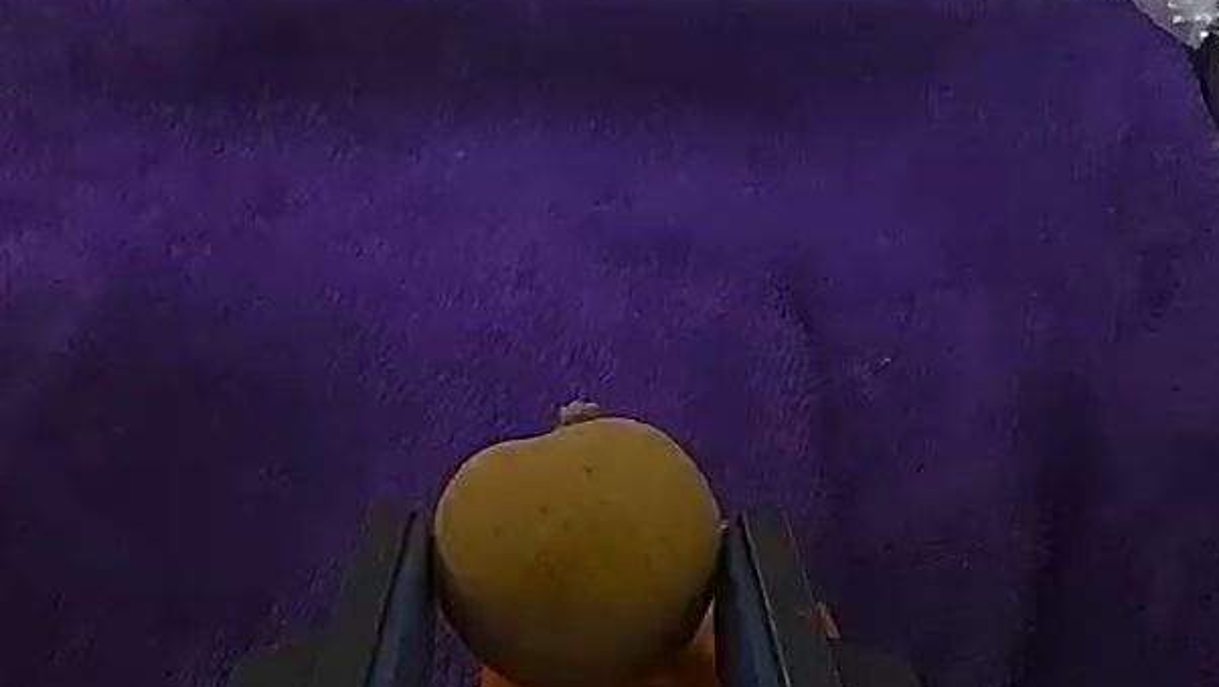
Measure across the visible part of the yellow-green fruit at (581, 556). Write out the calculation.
Actual size ~ 2.5 cm
Opposite edges: (541, 436), (624, 686)
Size in the image = sqrt((624 - 541)**2 + (686 - 436)**2) = 263 px
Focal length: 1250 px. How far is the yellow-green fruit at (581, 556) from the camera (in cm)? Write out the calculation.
Depth = focal length * actual size / size in the image = 1250 * 2.5 / 263 = 11.9 cm
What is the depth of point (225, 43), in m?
0.249
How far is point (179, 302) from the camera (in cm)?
22.3
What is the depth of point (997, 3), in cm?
21.2
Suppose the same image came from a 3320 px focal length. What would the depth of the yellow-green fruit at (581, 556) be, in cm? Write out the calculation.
Depth = focal length * actual size / size in the image = 3320 * 2.5 / 263 = 31.6 cm
